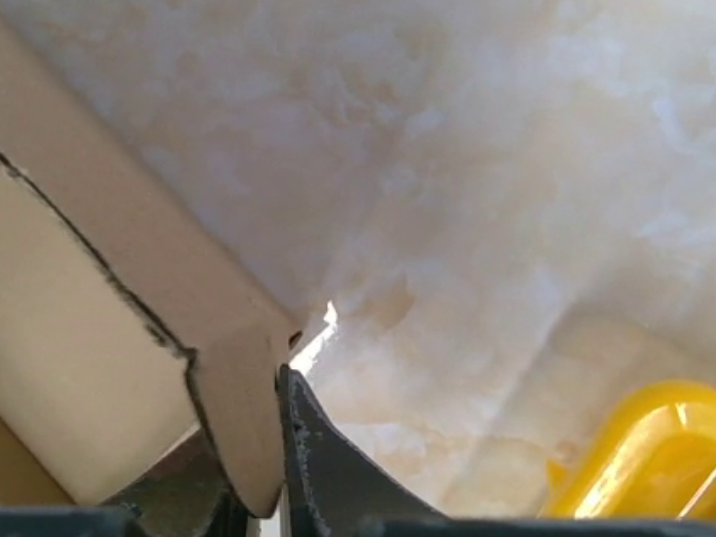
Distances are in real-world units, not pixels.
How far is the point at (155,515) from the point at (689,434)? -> ~0.14 metres
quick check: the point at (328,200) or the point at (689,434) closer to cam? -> the point at (689,434)
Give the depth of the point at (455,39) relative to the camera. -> ~0.23 metres
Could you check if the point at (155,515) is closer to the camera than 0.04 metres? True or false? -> false
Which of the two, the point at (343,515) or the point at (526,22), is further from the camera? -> the point at (526,22)
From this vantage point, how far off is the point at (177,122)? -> ~0.25 metres
